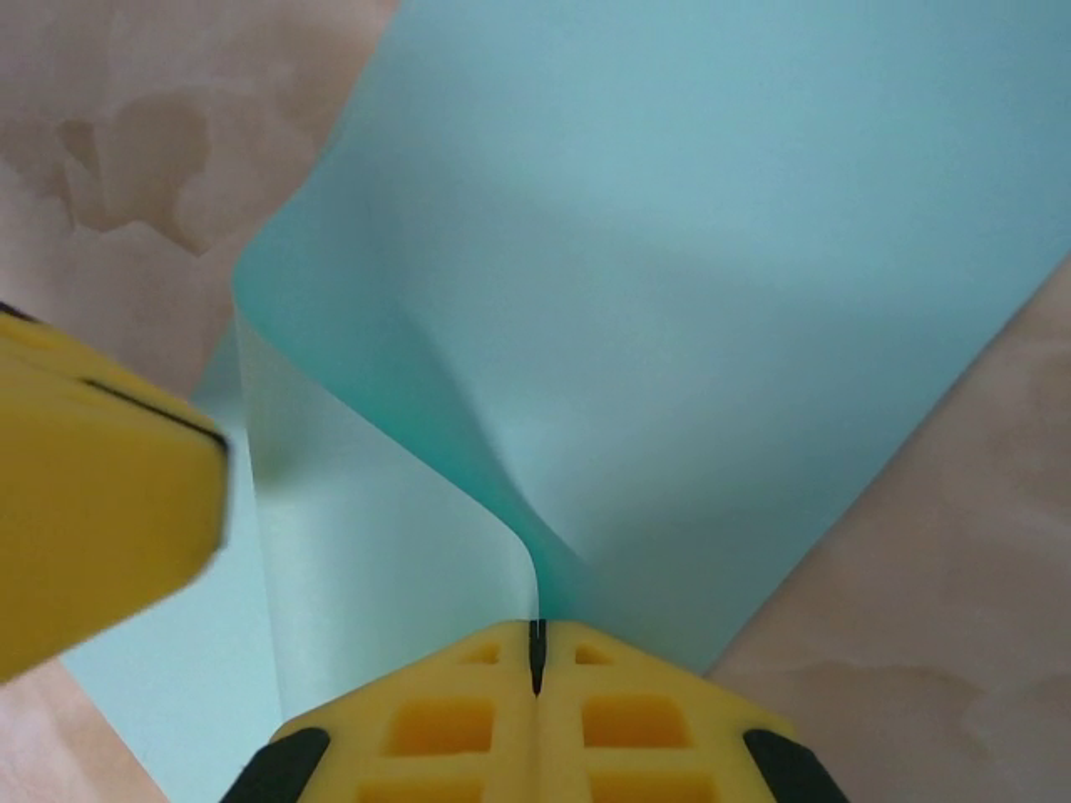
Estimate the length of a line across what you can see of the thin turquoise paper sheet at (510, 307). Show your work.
Actual span: about 9.4 cm
Edges: (328, 151), (801, 556)
Apparent span = sqrt((801 - 328)^2 + (556 - 151)^2) = 623 px
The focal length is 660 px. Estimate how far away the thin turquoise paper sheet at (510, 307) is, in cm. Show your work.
Depth = focal length * actual span / apparent span = 660 * 9.4 / 623 = 10.0 cm
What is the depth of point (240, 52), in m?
0.114
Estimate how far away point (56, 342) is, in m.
0.080
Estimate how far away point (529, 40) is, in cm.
9.5
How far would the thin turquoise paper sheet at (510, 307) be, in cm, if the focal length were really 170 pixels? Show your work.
Depth = focal length * actual span / apparent span = 170 * 9.4 / 623 = 2.6 cm
